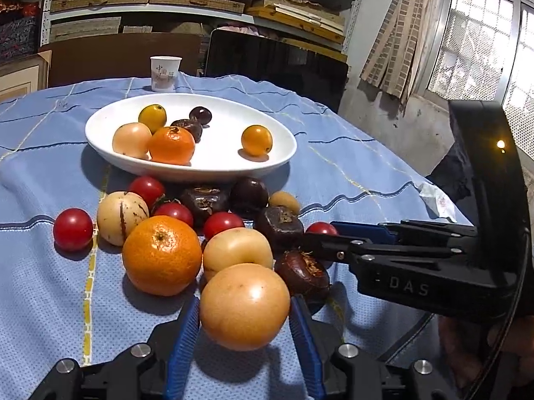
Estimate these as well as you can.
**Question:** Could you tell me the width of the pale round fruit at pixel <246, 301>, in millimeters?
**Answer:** about 39 millimeters

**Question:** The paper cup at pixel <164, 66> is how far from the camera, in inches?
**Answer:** about 18.1 inches

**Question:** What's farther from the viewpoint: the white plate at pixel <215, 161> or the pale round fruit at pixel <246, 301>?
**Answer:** the white plate

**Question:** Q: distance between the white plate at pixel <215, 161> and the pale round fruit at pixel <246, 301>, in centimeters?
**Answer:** about 20.5 centimeters

